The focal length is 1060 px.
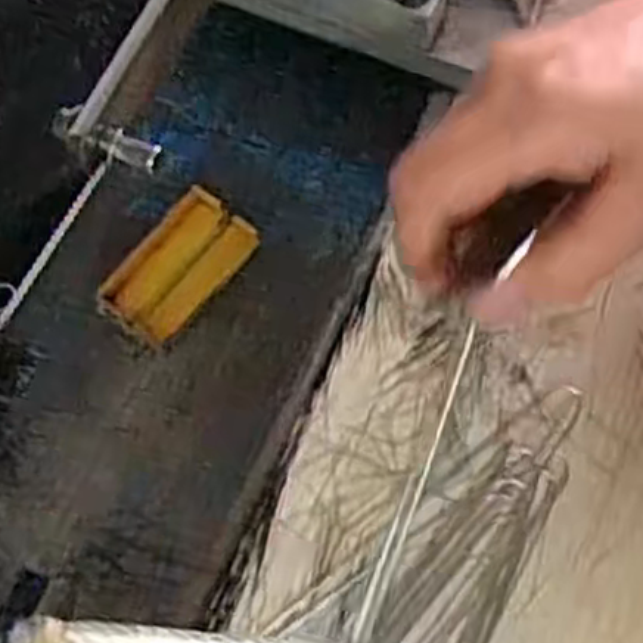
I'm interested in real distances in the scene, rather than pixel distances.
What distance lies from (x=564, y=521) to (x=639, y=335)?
7.4 cm

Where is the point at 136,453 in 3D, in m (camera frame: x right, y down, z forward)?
(-0.060, 0.043, 0.354)

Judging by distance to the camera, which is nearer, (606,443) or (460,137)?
(460,137)

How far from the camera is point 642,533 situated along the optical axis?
0.37 meters

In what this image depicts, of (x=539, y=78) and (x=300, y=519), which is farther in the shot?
(x=300, y=519)

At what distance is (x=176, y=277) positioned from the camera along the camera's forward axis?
0.36 metres

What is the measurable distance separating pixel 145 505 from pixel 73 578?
0.100 ft

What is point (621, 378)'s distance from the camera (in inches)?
15.27

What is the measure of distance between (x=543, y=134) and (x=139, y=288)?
0.15 metres

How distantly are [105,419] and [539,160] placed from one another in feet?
0.56

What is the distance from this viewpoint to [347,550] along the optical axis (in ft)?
1.25

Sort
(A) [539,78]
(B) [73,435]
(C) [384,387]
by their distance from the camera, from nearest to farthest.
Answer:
(A) [539,78]
(B) [73,435]
(C) [384,387]

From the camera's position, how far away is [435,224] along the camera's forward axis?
283mm

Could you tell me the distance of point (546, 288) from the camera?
28.3 centimetres

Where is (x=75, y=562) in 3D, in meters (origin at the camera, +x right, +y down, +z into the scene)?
(-0.077, 0.075, 0.342)

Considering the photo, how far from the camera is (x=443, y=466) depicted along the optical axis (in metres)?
0.39

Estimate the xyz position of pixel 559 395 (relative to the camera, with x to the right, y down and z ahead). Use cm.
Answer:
(8.7, 2.7, 38.8)

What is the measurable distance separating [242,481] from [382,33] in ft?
0.51

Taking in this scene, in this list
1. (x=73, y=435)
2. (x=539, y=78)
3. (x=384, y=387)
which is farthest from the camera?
(x=384, y=387)

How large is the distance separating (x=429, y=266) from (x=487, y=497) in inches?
4.87

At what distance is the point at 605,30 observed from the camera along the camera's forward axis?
0.922 ft

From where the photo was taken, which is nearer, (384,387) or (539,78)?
(539,78)

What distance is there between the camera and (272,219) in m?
0.38
